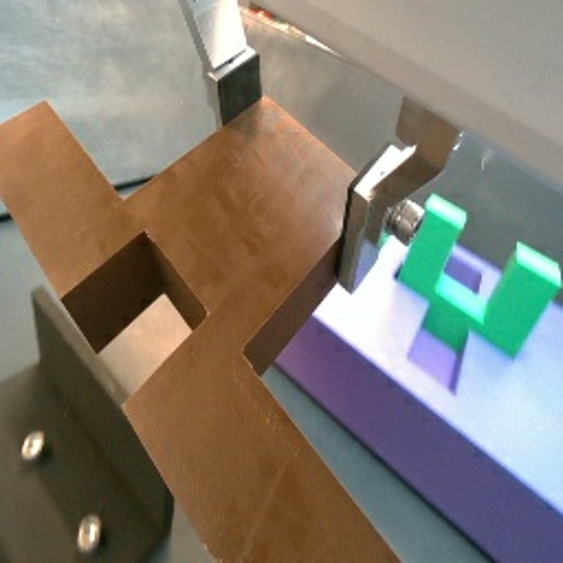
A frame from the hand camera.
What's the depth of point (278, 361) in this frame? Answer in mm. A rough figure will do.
approximately 273 millimeters

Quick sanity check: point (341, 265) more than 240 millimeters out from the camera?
no

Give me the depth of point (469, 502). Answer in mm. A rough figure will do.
approximately 209 millimeters

